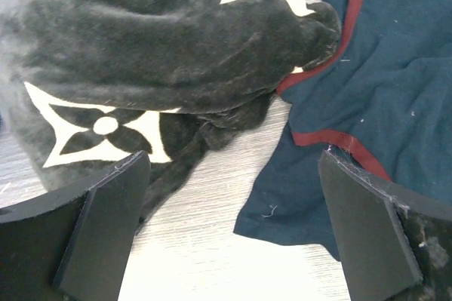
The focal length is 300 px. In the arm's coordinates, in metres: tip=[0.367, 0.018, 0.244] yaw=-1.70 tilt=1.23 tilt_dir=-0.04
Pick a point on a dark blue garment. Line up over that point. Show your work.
Dark blue garment: pixel (392, 90)
Spot straight below the gripper: (276, 199)
Gap right in the image ≈ 0.138 m
Gap up in the image ≈ 0.112 m
Image right, in the arm's axes = (cos(yaw), sin(yaw)) = (cos(-1.70), sin(-1.70)) = (-0.129, -0.992)
Image up, in the arm's axes = (-sin(yaw), cos(yaw)) = (0.992, -0.129)
Move = gap right · image right + gap up · image up = 0.138 · (-0.129, -0.992) + 0.112 · (0.992, -0.129) = (0.093, -0.151) m
Target = tip + move = (0.367, 0.018) + (0.093, -0.151) = (0.460, -0.133) m
Distance to move = √(0.093² + (-0.151)²) = 0.177 m
Lined up already (within 0.02 m)? 0.177 ≥ 0.02, so no
